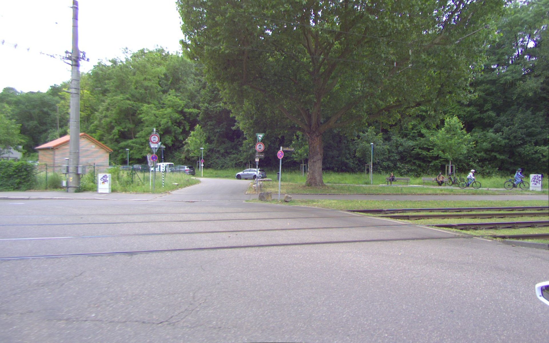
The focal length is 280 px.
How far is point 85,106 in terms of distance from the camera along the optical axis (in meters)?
68.8

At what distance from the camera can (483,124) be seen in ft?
117

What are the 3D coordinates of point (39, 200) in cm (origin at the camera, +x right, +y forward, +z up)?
(-960, 1140, -106)

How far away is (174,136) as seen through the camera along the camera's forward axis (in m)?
51.9

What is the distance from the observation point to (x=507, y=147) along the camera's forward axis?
3327cm

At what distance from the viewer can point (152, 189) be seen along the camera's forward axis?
17663mm

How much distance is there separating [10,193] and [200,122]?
34.2 meters

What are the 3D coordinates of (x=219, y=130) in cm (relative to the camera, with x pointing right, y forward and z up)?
(-978, 4837, 716)

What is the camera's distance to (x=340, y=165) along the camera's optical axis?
4244 centimetres

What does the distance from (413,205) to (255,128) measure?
15.3 meters

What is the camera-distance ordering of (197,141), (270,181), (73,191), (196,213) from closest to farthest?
(196,213) < (73,191) < (270,181) < (197,141)

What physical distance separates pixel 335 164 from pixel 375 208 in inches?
1188

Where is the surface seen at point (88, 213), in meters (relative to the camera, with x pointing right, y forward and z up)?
(-5.81, 8.71, -1.19)

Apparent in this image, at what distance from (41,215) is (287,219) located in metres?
7.03

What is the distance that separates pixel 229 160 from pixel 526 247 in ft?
139

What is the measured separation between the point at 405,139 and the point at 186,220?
3764cm

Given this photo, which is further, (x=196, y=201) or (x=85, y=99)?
(x=85, y=99)

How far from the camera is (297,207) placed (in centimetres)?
1097

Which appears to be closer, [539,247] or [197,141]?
[539,247]

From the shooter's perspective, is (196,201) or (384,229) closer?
(384,229)

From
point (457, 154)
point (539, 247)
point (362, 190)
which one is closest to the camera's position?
point (539, 247)

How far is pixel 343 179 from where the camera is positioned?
29628 millimetres

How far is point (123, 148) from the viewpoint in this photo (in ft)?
175
